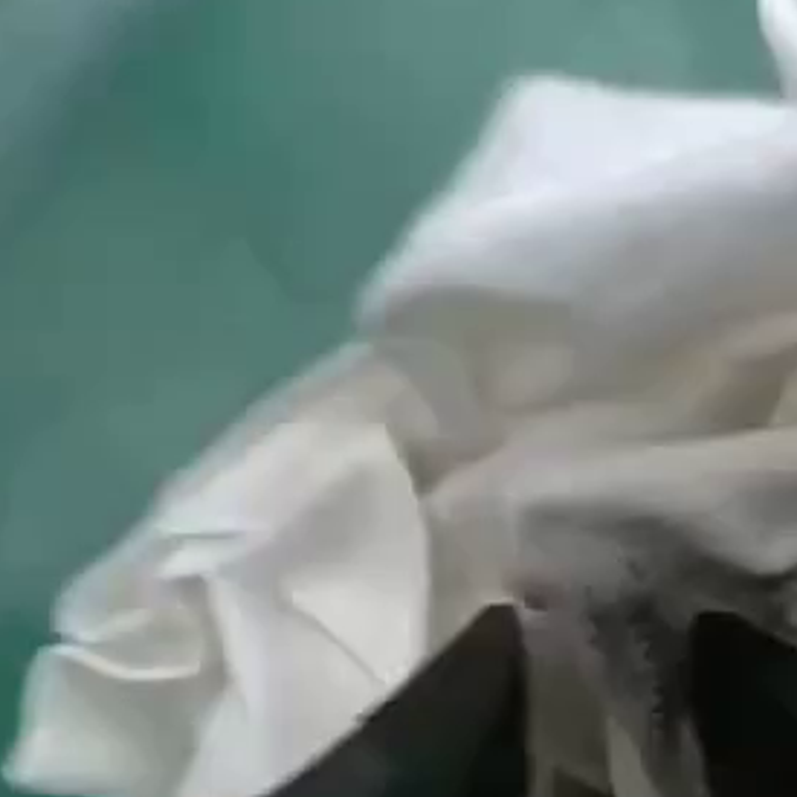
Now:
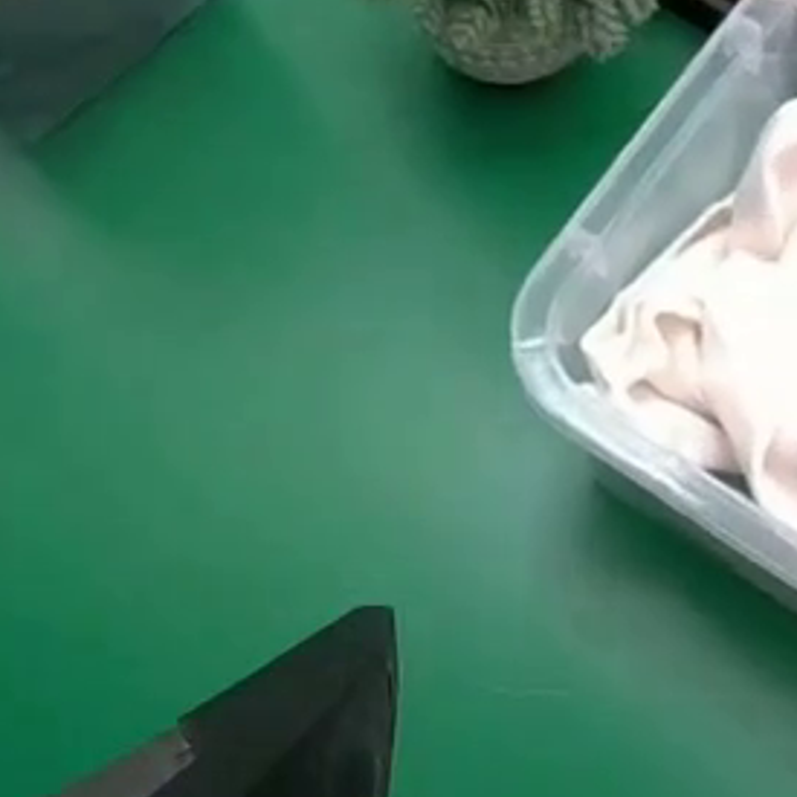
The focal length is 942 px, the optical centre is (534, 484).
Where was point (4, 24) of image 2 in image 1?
out of view
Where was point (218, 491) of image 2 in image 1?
[49, 341]
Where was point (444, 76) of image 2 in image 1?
out of view
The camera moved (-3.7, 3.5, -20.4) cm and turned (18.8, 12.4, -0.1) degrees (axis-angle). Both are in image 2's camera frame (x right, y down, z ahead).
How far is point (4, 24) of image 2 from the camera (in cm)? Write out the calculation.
Match in image 1: out of view, so can't triangulate
Depth ~ 42.1 cm
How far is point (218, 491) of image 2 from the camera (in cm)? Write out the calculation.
Match in image 1: (49, 341)
Lens distortion: small
Corrected for the turn = (49, 341) rotated by (-18.8, -12.4, 0.1) degrees = (-250, 655)
Disparity in x = -250 - 218 = -468 px
Pixels from centre = -250 - 534 = -784 px
Depth = (focal length * move right - pixels from centre * move ahead) / disparity = (942 * (-3.7) - (-784) * (-20.4)) / (-468) = (-3485.4 - 15993.6) / (-468) = -19479 / (-468) = 41.6 cm
